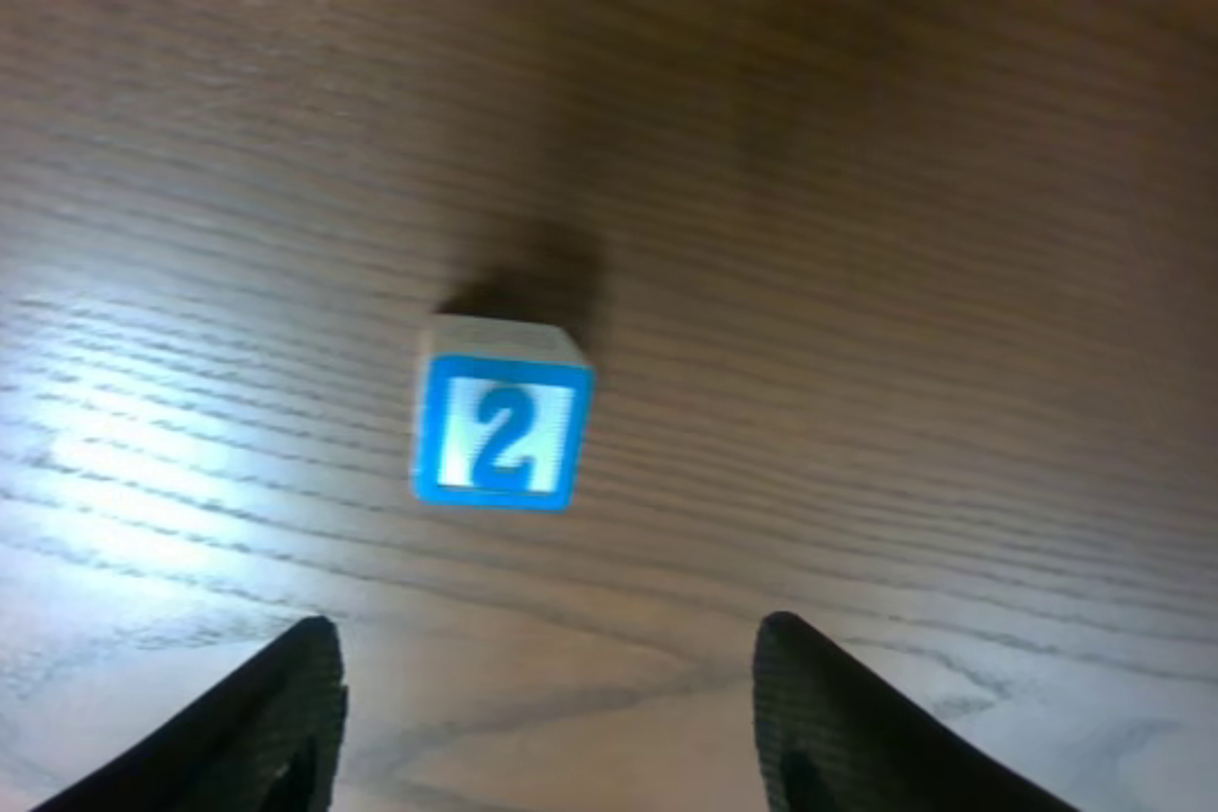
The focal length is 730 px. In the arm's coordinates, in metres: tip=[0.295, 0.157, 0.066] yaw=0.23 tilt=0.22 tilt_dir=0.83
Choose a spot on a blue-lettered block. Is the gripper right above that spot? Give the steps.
Blue-lettered block: pixel (508, 375)
Spot straight below the gripper: (495, 512)
Error right in the image ≈ 0.003 m
Error up in the image ≈ 0.027 m
Image right, in the arm's axes = (cos(yaw), sin(yaw)) = (cos(0.23), sin(0.23)) = (0.974, 0.228)
Image up, in the arm's axes = (-sin(yaw), cos(yaw)) = (-0.228, 0.974)
Move = error right * image right + error up * image up = 0.003 * (0.974, 0.228) + 0.027 * (-0.228, 0.974) = (-0.003, 0.027) m
Goal = tip + move = (0.295, 0.157) + (-0.003, 0.027) = (0.292, 0.184) m
Distance to move = sqrt((-0.003)^2 + 0.027^2) = 0.027 m
Lined up (within 0.02 m)? 0.027 >= 0.02, so no
